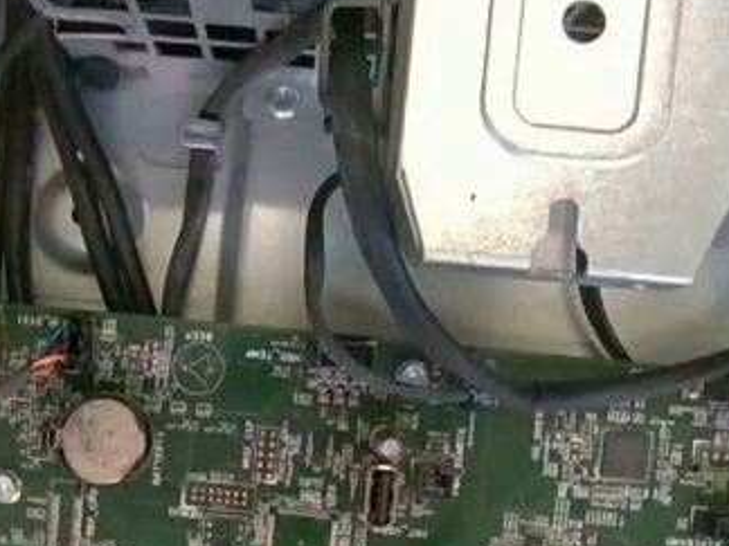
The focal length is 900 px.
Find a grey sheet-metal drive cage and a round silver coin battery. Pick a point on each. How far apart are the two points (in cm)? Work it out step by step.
Grey sheet-metal drive cage: at (577, 59), depth ≈ 12.5 cm
Round silver coin battery: at (104, 439), depth ≈ 20.8 cm
Difference across the image ≈ 9.9 cm
Depth difference = 20.8 − 12.5 = 8.3 cm
Total distance = √(difference across the image² + depth difference²) = √(9.9² + 8.3²) = 12.9 cm
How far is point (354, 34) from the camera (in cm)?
14.8
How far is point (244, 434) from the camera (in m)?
0.21
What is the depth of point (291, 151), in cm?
22.3
